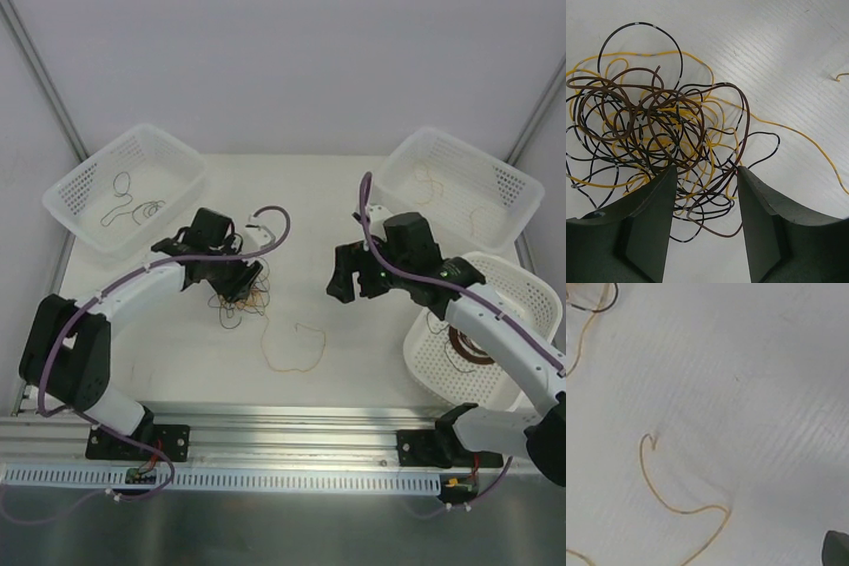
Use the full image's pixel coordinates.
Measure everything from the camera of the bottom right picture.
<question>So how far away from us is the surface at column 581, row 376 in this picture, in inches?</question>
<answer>~14.3 in</answer>
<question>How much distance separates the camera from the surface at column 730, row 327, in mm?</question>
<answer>~338 mm</answer>
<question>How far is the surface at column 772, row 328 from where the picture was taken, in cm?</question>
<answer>~33.1 cm</answer>
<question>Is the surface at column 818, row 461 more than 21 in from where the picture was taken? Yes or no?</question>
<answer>no</answer>
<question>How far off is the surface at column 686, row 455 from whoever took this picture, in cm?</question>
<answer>~34.1 cm</answer>
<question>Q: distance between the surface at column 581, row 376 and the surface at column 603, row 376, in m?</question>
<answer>~0.016 m</answer>
